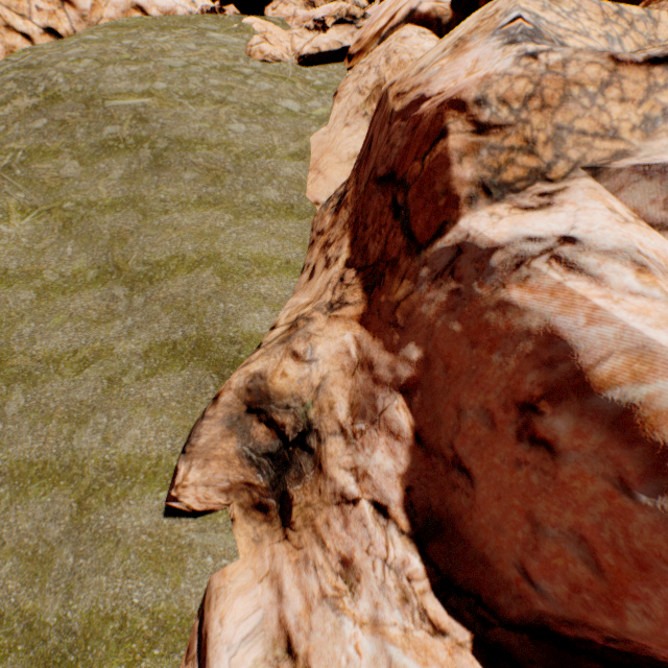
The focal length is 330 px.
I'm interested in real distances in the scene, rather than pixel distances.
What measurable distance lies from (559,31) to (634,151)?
2970 mm

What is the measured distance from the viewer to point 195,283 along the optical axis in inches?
405

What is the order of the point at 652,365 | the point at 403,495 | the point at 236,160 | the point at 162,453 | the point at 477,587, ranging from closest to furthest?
the point at 652,365 → the point at 477,587 → the point at 403,495 → the point at 162,453 → the point at 236,160

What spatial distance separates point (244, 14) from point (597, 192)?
2913 cm

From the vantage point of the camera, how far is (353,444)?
237 inches

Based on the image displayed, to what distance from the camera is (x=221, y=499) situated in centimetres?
749

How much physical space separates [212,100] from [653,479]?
18.7 m

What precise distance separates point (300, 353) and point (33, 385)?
820 centimetres

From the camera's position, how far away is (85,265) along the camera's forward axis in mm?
11445

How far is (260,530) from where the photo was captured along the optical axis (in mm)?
7137

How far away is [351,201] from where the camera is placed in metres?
8.79

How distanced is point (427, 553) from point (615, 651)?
2.02m

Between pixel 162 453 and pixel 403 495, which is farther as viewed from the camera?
pixel 162 453

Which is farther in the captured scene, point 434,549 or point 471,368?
point 434,549

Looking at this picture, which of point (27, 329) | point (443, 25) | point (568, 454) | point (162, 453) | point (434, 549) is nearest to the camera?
point (568, 454)

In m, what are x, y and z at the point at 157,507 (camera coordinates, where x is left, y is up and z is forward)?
(4.01, -3.94, 7.57)

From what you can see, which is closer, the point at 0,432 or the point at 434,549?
the point at 434,549

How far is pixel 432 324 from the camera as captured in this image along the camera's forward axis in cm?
495

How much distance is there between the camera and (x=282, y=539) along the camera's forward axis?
21.9 feet

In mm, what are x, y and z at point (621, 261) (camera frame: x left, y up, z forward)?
(-2690, 679, 3125)

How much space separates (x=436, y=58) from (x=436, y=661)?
9.54 metres

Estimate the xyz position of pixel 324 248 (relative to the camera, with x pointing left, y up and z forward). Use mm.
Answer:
(281, 2408, 9453)

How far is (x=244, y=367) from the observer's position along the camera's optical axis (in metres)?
8.41
